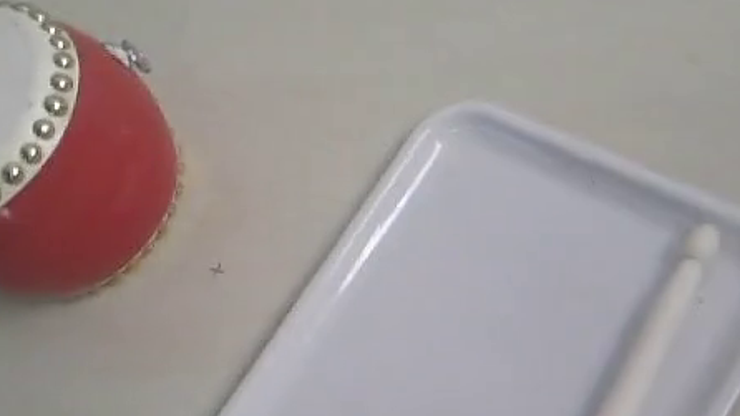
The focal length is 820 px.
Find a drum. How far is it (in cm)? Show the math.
Pixel: (43, 164)
Edges: (40, 10), (40, 295)
Span in the image = 295 − 10 = 285 px
True span ≈ 13.9 cm
Distance = focal length × true span ÷ span in the image = 820 × 13.9 ÷ 285 = 40.0 cm
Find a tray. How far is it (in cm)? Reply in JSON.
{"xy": [450, 297], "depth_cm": 38.2}
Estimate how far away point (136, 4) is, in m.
0.521
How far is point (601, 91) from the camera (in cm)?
39.5
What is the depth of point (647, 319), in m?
0.348
